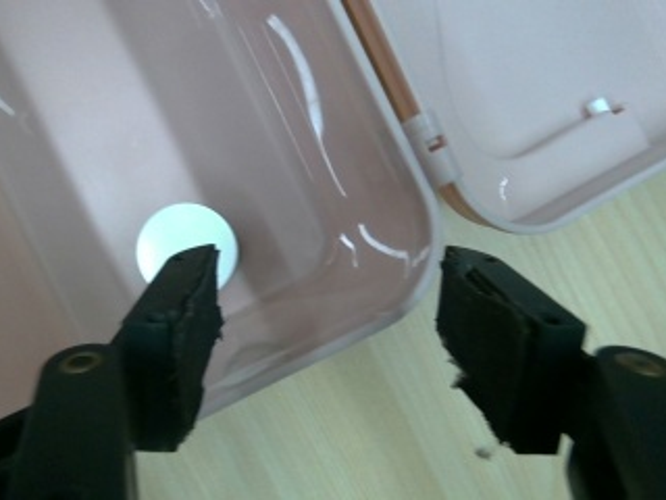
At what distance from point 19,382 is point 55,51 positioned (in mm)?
168

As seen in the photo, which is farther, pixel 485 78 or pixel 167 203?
pixel 167 203

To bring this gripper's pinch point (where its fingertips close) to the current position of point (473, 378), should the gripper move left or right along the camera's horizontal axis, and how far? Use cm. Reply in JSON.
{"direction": "right", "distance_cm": 2.9}

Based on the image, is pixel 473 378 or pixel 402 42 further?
pixel 402 42

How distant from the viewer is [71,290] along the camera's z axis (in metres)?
0.218

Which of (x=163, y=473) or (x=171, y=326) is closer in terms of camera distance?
(x=171, y=326)

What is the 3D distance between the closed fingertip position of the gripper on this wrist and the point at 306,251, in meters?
0.127

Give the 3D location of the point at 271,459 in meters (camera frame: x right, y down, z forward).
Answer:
(-0.033, 0.112, 0.240)

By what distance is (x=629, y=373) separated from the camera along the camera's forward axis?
6.6cm

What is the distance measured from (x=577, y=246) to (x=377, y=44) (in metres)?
0.199

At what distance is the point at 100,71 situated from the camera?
0.219 metres

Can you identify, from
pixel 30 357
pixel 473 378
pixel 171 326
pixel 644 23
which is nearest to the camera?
pixel 171 326

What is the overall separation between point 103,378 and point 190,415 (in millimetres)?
21

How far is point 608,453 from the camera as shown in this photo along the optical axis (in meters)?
0.060

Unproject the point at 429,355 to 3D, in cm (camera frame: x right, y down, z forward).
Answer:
(5.3, 5.8, 25.6)

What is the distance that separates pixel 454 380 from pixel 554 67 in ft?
0.538

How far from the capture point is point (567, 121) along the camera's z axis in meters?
0.165

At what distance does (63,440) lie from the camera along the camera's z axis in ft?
0.157

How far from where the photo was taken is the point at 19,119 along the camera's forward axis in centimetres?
21.2

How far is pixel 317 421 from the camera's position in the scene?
0.244 meters

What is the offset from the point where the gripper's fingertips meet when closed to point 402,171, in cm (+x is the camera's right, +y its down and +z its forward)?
(2.0, -2.7, 0.8)

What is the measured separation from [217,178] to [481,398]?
18.2 cm

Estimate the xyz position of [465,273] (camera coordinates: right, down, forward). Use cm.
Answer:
(2.6, 0.5, 9.2)

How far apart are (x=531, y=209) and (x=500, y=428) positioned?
8.6 cm

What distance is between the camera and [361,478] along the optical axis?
24.9 centimetres

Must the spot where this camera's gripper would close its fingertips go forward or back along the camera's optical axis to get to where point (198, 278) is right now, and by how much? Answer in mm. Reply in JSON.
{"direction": "back", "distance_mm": 29}

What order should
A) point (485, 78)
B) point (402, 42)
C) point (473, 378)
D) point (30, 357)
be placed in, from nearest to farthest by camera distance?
point (473, 378) < point (402, 42) < point (485, 78) < point (30, 357)
